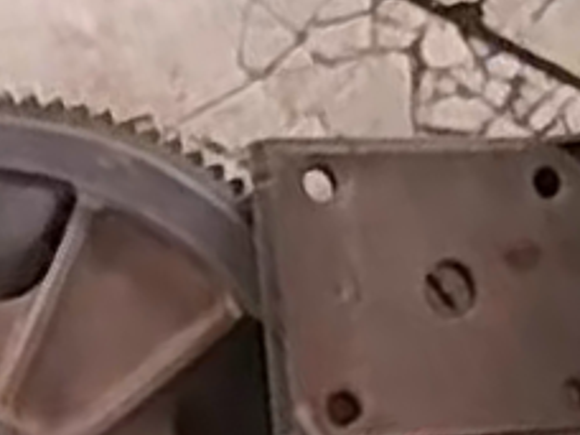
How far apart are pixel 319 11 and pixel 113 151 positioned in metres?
0.111

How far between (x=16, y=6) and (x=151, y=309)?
0.146m

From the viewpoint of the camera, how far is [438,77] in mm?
711

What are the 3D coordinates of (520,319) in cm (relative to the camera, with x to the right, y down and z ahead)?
(8.2, 3.6, 65.4)

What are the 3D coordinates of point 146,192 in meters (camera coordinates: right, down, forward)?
(-0.051, -0.009, 0.653)

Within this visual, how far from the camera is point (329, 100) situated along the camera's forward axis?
712mm

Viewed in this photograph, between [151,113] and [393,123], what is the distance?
0.094 meters

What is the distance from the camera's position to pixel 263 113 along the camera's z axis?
0.712m

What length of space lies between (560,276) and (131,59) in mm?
188

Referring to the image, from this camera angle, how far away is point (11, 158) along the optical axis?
666 millimetres

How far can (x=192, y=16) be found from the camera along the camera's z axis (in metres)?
0.719

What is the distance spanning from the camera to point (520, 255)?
25.87 inches

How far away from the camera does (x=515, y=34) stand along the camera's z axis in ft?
2.336

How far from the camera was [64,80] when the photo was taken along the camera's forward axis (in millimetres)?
715

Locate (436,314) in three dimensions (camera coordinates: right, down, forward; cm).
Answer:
(5.1, 3.4, 64.3)

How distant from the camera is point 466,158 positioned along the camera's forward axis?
0.662 metres
